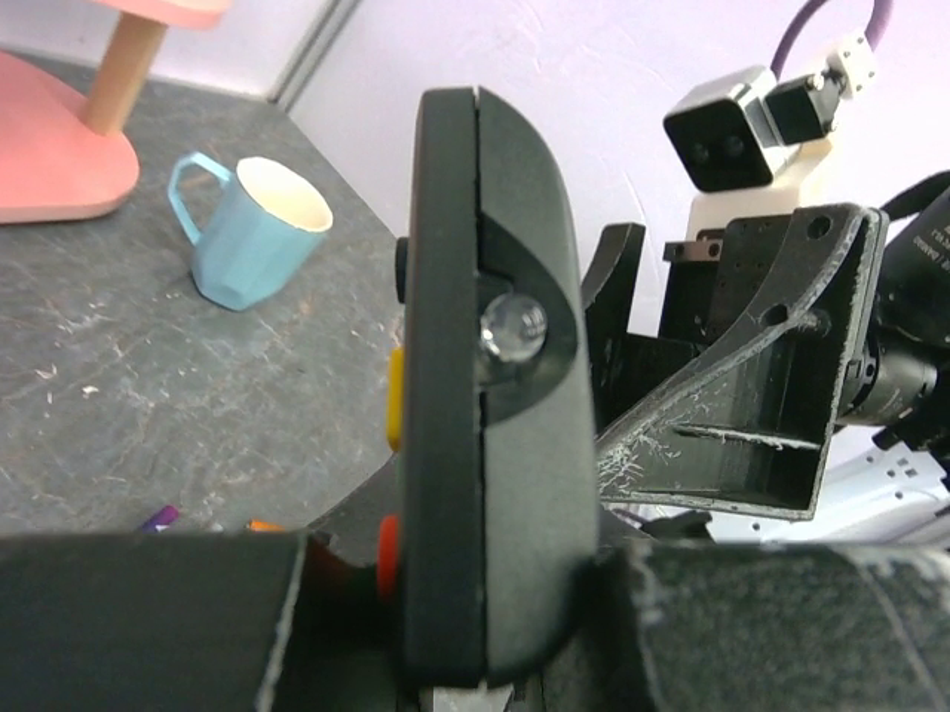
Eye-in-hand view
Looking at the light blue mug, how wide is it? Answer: 11.1 cm
